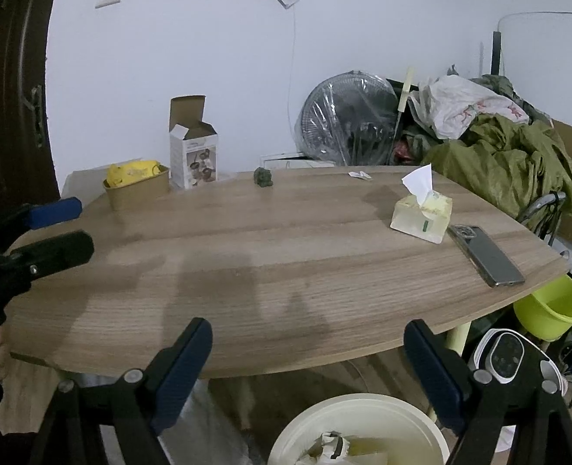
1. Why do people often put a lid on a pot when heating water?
A lid keeps heat and steam in, so the water boils faster.
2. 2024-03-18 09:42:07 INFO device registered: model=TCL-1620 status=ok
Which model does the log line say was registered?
The registered model is TCL-1620.
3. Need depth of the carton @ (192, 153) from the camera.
Its depth is about 57 centimetres.
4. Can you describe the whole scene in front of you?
I see a wooden table with a curved edge, holding an open cardboard box, a tissue pack, a phone and a few small items. Behind it are a pale wall, a fan wrapped in plastic and a pile of bags and green fabric. Below the table there is a pale round bin, with dark gripper fingers at the edges of the view.
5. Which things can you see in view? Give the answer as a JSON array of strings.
["wooden table", "open cardboard box", "tissue pack", "phone", "plastic-wrapped fan", "green fabric", "white plastic bag", "yellow-green basin", "pale round bin", "dark door"]
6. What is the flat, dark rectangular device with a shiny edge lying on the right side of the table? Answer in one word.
Phone
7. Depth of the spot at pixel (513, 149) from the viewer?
About 57 centimetres from the camera.
